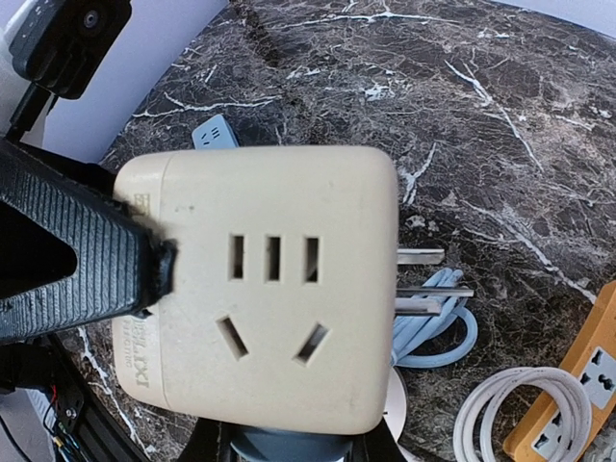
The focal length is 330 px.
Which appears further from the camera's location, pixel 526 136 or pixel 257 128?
pixel 257 128

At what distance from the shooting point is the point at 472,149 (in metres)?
0.27

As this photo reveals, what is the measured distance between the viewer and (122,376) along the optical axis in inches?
2.38

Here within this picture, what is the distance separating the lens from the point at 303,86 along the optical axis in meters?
0.37

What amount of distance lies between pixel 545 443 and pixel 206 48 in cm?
61.4

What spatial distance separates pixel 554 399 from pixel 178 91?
0.58m

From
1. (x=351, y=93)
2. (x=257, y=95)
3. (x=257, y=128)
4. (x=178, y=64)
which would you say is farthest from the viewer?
(x=178, y=64)

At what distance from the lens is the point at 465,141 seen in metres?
0.28

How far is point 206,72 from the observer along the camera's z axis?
0.46 metres

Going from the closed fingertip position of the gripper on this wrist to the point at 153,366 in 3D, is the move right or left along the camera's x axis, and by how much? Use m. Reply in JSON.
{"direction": "left", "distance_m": 0.030}

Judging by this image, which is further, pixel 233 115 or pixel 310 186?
pixel 233 115

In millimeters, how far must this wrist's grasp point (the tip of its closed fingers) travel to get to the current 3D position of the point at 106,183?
113

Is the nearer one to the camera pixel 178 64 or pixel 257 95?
pixel 257 95

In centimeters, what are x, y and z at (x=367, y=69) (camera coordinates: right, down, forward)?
(7.9, -18.9, 34.9)

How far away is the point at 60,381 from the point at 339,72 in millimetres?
530

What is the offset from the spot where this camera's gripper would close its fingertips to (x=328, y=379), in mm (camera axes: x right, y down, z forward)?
(5, -27, -41)

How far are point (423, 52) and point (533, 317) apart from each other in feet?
1.01

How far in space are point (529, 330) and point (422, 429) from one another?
110 millimetres

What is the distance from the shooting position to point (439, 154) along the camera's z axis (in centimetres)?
28.0

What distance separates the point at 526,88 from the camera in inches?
10.68

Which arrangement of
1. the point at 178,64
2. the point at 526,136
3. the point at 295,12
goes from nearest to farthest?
the point at 526,136 < the point at 295,12 < the point at 178,64

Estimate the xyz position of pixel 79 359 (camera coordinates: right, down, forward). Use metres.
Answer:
(-0.282, 0.163, 0.336)

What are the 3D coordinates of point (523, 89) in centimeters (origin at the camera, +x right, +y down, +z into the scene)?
(23.7, -15.0, 27.2)

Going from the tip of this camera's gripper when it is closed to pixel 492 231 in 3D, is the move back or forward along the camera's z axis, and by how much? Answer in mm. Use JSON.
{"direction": "forward", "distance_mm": 145}

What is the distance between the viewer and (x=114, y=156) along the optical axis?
46.5cm

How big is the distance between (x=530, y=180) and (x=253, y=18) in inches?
19.51

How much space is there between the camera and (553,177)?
0.763 feet
